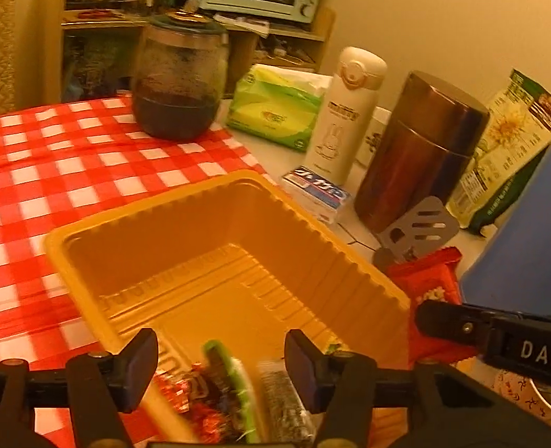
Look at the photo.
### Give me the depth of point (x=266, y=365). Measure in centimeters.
I'd say 26.9 cm.

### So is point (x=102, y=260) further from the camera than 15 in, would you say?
no

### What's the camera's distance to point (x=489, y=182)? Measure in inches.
It's about 20.7 in away.

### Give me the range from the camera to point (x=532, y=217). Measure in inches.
About 12.4 in from the camera.

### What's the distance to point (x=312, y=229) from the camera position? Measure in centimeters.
Close to 34.2 cm.

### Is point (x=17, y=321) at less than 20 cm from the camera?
no

